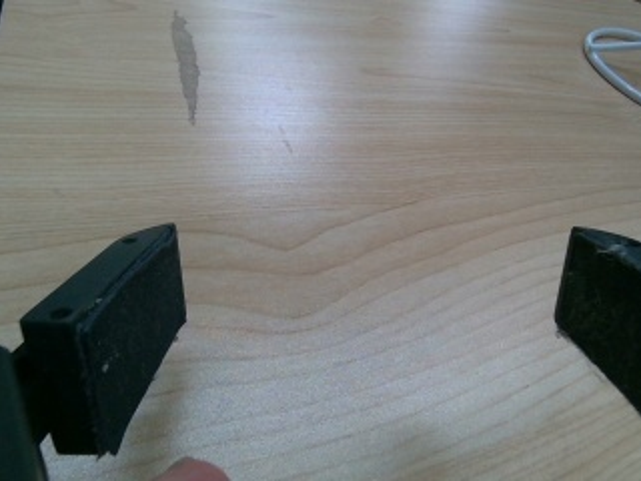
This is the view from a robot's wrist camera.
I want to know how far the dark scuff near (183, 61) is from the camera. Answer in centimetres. 19.5 centimetres.
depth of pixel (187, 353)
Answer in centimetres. 11.3 centimetres.
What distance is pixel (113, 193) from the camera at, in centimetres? 14.1 centimetres.
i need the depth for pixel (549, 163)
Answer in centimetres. 20.6 centimetres.
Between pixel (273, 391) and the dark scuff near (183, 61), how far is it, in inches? 6.0 inches.
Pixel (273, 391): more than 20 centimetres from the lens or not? Nope.
